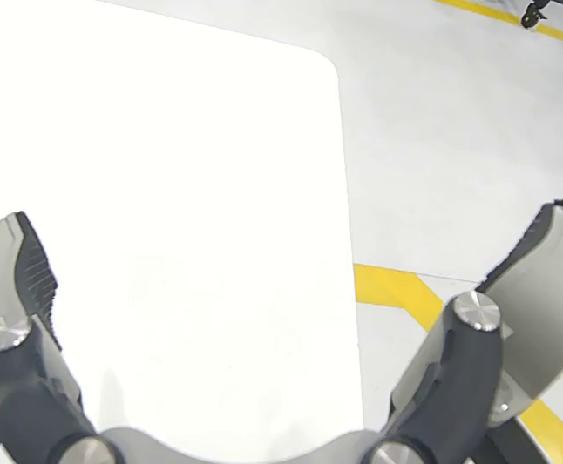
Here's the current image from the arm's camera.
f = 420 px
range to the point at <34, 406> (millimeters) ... 72
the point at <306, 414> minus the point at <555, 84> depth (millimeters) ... -1521
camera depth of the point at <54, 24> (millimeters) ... 349
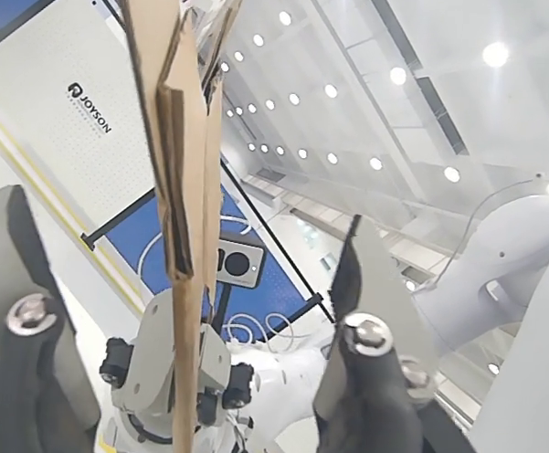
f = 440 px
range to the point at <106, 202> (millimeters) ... 3041
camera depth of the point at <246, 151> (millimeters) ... 7632
